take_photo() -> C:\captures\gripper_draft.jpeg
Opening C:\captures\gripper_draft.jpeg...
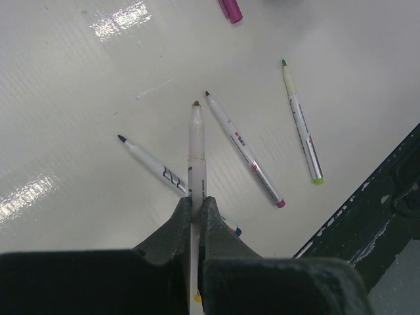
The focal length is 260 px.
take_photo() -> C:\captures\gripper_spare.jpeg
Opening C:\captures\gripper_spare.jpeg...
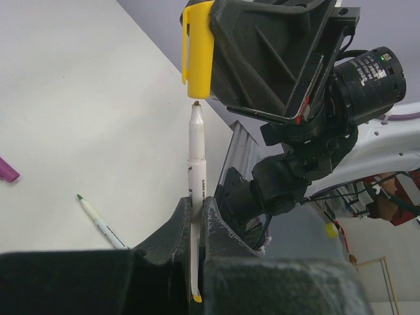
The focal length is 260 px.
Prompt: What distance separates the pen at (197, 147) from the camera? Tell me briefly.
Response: I'd say 12.9 cm.

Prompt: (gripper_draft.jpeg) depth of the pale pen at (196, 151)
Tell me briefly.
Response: The camera is 13.2 cm from the pale pen at (196, 151).

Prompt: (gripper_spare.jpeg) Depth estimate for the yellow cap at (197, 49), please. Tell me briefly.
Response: 10.8 cm.

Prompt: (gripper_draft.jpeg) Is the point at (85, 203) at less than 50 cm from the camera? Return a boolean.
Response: True

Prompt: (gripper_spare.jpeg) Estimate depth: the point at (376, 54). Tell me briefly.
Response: Around 22.7 cm.

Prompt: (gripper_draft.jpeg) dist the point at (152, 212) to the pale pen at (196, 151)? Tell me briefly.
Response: Around 9.7 cm.

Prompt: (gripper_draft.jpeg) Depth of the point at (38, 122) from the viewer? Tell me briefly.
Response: Roughly 17.4 cm.

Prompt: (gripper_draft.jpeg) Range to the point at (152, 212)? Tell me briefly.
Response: 20.6 cm, roughly.

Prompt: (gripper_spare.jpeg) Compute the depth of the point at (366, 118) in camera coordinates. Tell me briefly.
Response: About 25.3 cm from the camera.

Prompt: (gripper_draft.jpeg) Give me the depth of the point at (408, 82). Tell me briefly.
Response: That's 34.4 cm.

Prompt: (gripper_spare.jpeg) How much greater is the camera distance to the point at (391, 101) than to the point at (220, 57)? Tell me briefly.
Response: 10.6 cm behind.

